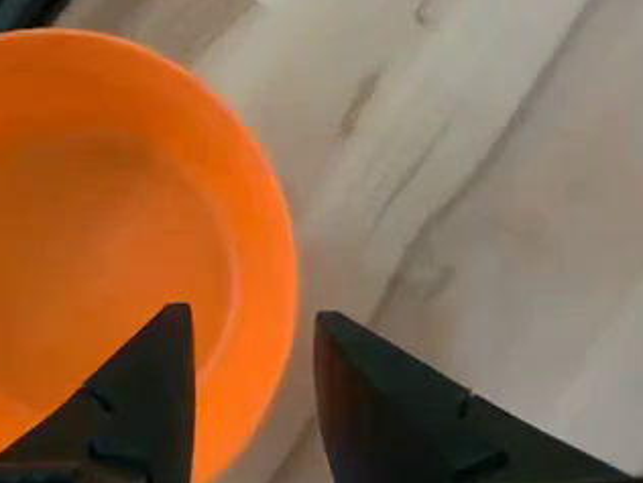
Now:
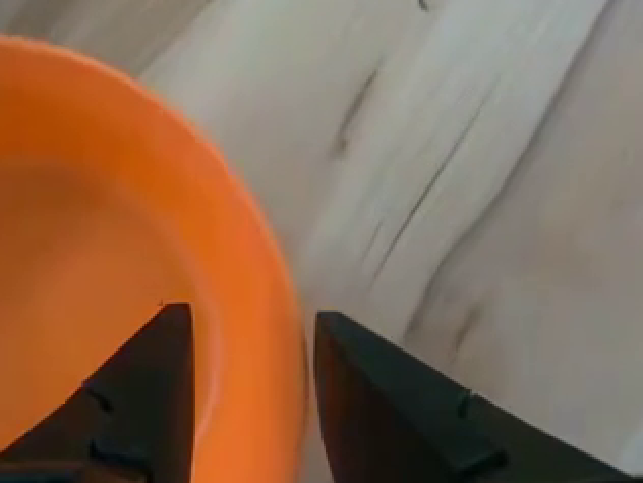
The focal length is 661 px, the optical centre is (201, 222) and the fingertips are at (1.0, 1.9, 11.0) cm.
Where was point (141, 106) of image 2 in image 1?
[190, 92]
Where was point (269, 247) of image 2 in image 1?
[283, 210]
